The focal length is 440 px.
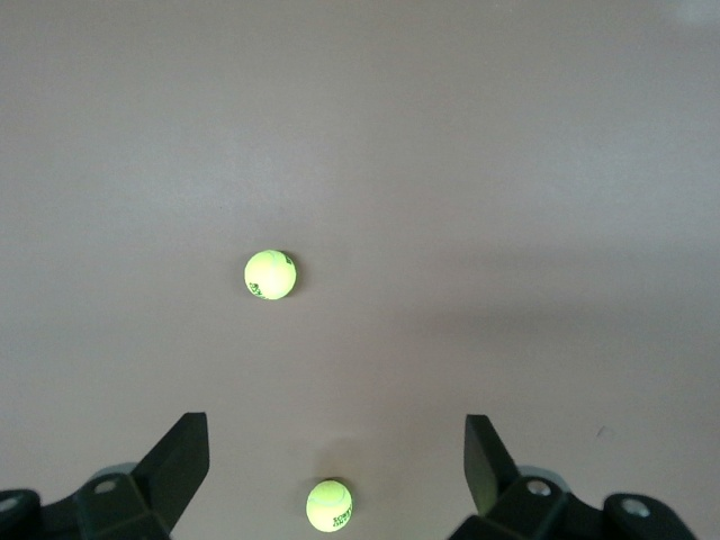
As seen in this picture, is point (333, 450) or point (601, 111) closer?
point (601, 111)

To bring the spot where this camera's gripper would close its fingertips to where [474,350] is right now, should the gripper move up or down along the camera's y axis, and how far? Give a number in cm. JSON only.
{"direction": "down", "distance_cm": 5.0}

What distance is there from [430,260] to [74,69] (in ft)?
1.846

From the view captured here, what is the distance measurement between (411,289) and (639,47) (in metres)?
0.449

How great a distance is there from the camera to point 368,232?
0.623 metres

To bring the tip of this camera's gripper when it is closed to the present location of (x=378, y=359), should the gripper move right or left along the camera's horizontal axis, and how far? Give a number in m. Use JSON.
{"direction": "right", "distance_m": 0.033}

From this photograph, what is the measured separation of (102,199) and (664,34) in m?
0.808

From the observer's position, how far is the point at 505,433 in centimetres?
66.2

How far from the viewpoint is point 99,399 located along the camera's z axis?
2.185ft

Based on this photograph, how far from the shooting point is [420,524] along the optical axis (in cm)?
68.6

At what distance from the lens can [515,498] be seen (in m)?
0.104

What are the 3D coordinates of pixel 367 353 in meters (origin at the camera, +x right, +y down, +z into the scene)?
(0.006, 0.117, 0.648)

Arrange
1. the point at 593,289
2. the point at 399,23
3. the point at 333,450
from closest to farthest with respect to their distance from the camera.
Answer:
the point at 399,23 < the point at 593,289 < the point at 333,450

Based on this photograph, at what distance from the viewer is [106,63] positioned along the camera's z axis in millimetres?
597

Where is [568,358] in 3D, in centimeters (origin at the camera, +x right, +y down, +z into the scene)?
(30.5, 12.4, 64.4)

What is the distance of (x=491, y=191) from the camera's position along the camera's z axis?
24.12 inches

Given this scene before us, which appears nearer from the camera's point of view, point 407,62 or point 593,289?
point 407,62

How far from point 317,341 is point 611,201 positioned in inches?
18.32

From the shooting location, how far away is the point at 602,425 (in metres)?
0.658

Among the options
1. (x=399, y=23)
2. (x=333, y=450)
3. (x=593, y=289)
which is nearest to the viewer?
(x=399, y=23)

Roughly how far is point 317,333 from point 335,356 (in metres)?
0.043

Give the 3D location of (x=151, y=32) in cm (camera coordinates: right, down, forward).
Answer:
(-29.0, -33.2, 59.0)

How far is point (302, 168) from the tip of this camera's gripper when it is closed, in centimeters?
50.1

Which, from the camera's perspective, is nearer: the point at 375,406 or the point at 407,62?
the point at 407,62

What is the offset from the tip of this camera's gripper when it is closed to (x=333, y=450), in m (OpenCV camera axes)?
(-0.036, 0.209, 0.507)

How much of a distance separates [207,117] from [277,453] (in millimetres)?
509

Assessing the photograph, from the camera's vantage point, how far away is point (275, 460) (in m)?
0.675
